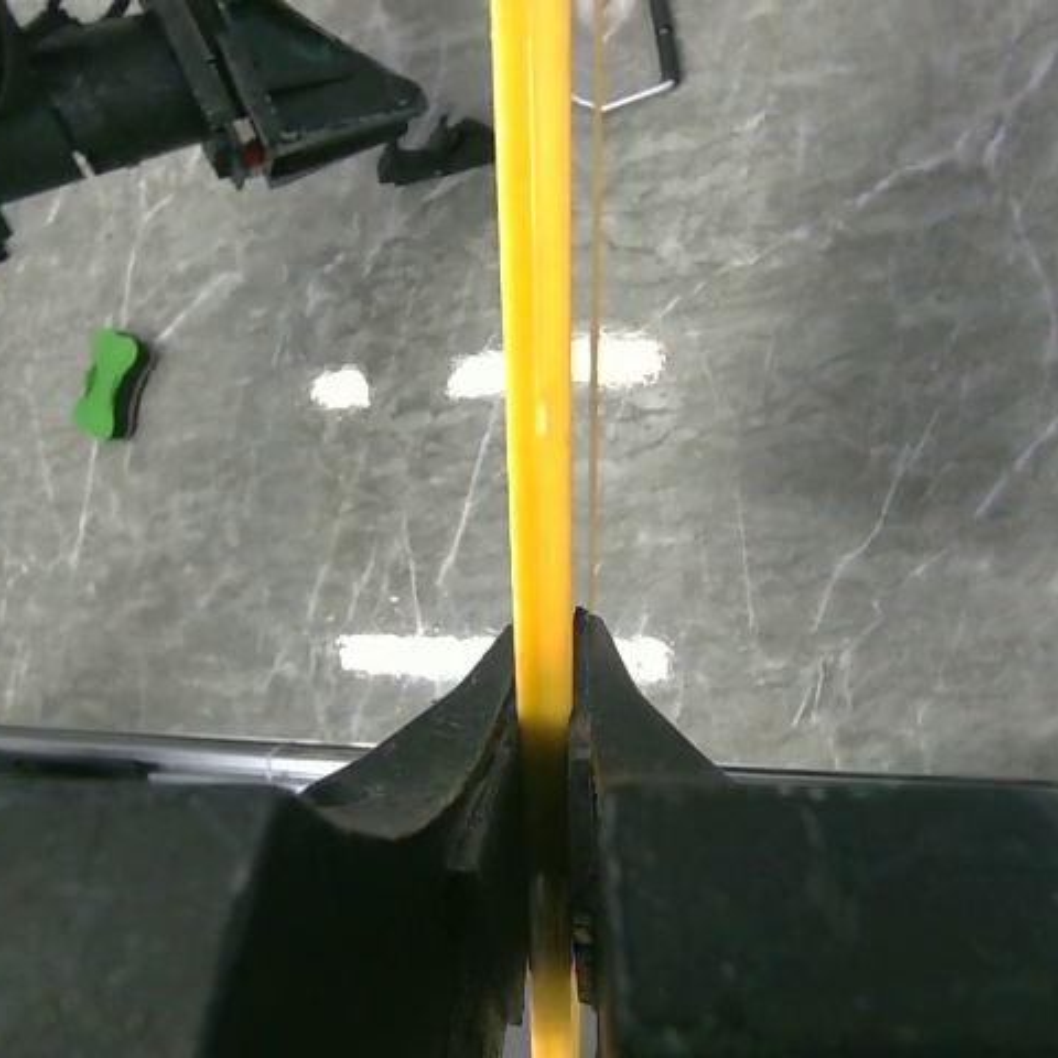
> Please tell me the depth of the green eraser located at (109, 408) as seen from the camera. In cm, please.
Approx. 58.0 centimeters
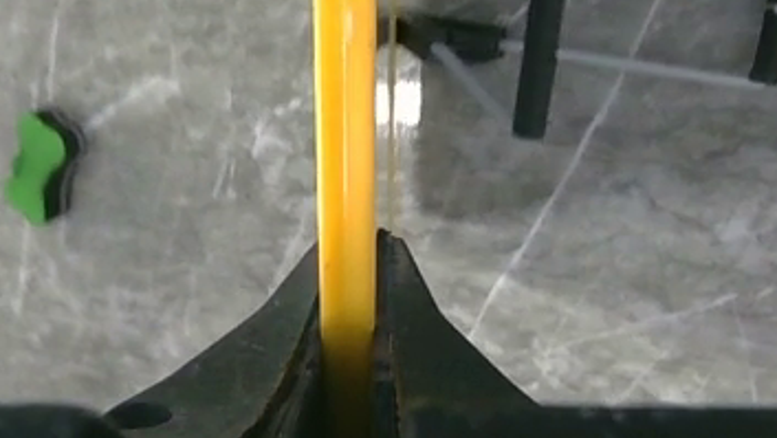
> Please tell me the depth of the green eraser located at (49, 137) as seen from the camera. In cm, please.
Approx. 49.6 centimeters
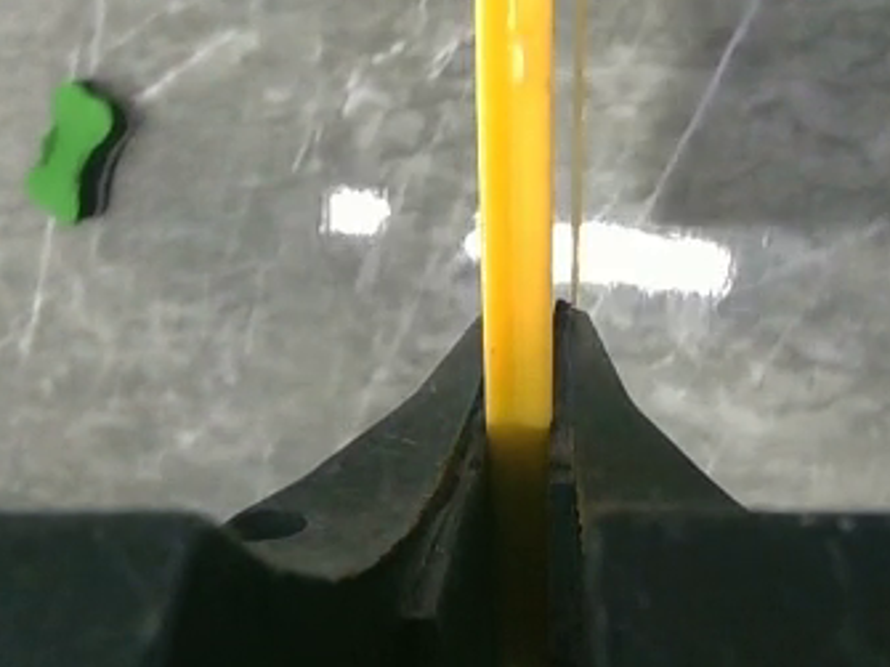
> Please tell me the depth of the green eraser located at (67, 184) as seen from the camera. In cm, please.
Approx. 52.0 centimeters
